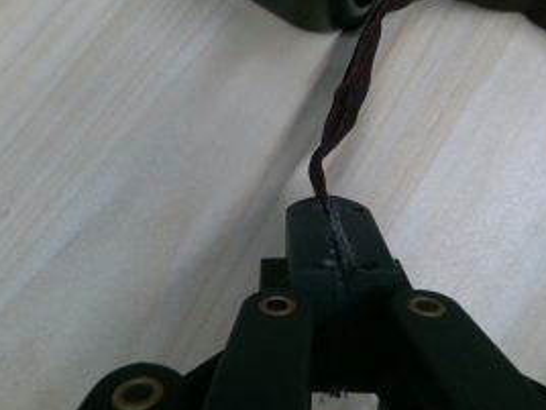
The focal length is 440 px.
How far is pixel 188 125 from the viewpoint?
128 millimetres

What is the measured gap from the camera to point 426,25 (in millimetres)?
135

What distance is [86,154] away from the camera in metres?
0.126

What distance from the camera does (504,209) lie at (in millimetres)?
128

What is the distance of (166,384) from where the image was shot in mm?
59

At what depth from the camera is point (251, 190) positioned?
12.6cm

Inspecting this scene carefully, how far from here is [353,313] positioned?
8.0 cm

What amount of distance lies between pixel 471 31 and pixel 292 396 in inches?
5.00

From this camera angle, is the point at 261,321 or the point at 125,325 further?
the point at 125,325

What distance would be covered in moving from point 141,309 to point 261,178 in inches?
1.92

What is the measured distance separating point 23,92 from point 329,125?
0.088 meters

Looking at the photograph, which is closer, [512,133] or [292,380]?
[292,380]

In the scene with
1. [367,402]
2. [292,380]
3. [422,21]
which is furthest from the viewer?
[422,21]

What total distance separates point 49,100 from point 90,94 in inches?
0.45

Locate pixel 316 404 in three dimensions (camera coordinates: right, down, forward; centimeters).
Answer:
(1.1, 5.2, 11.4)

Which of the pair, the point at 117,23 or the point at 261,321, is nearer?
the point at 261,321

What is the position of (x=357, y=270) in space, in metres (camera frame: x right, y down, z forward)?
(0.015, 0.012, 0.080)

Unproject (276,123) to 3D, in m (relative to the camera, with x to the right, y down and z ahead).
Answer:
(0.001, -0.024, 0.129)

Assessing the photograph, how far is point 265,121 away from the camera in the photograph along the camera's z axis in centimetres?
12.9

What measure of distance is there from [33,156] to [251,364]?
9.8cm

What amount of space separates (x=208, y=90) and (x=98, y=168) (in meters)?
0.038

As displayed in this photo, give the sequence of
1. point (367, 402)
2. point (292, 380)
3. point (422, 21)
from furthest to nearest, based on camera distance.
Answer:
point (422, 21) > point (367, 402) > point (292, 380)

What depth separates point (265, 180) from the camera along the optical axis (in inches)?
4.98
